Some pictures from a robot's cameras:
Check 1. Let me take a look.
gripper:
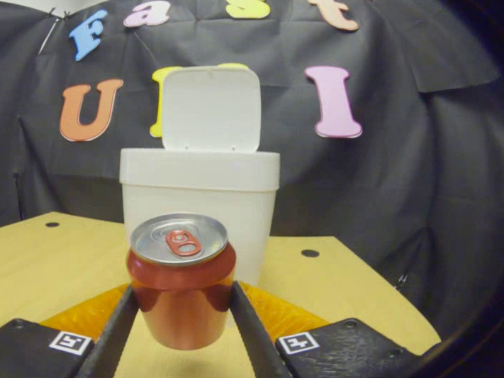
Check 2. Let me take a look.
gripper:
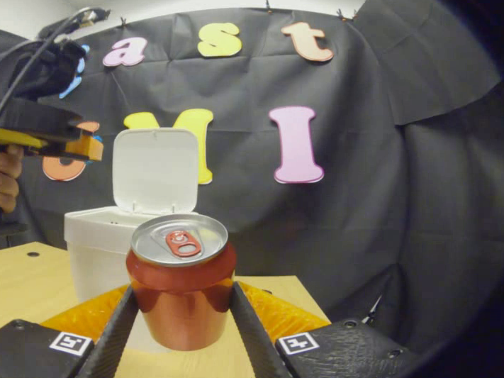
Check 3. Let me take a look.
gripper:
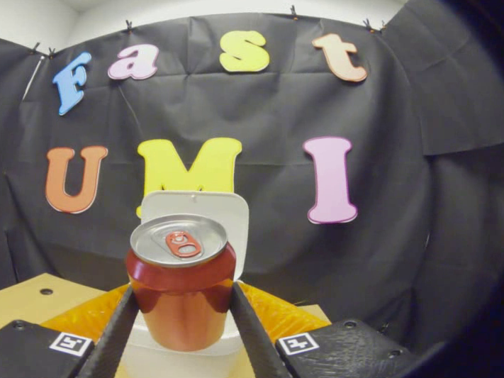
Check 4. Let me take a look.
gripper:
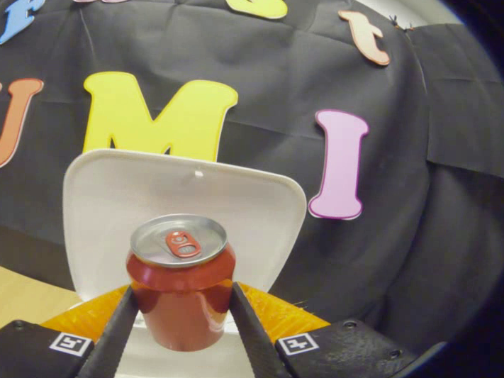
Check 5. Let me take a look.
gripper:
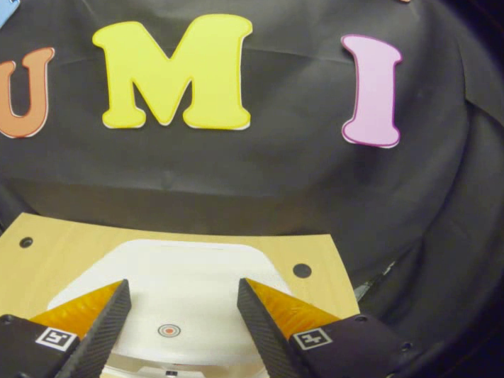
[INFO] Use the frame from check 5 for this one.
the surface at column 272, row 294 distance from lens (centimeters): 13.3
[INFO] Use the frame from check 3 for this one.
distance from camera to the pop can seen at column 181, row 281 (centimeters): 9.5
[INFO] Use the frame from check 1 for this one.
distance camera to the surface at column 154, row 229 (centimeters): 11.3
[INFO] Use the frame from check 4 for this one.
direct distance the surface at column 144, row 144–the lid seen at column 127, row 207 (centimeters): 32.5
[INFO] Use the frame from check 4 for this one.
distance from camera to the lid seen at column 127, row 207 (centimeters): 14.3
